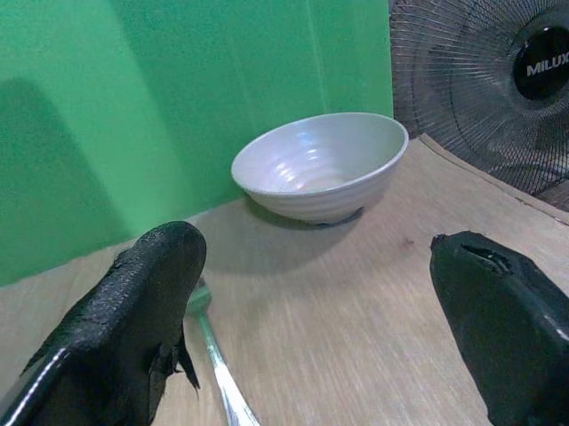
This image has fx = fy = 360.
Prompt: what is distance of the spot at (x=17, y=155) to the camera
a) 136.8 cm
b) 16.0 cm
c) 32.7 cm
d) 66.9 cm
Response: c) 32.7 cm

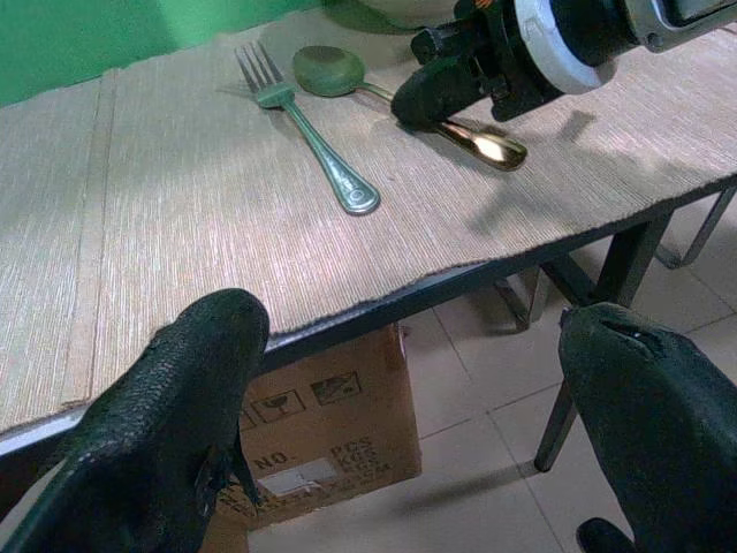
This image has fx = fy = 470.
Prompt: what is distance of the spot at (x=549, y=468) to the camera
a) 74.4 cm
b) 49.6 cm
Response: a) 74.4 cm

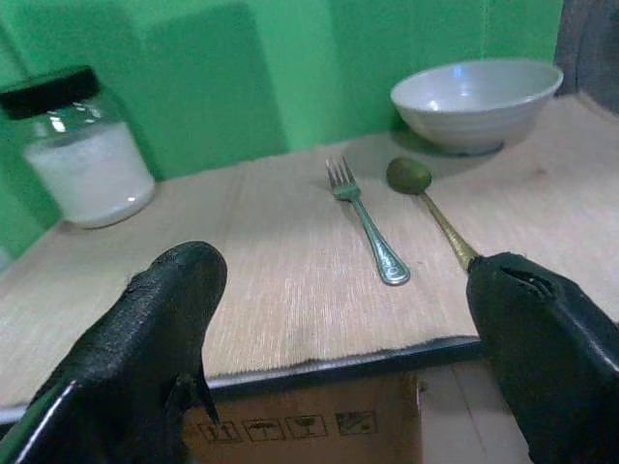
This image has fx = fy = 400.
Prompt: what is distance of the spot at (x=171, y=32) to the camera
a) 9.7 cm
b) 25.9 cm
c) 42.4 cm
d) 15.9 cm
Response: c) 42.4 cm

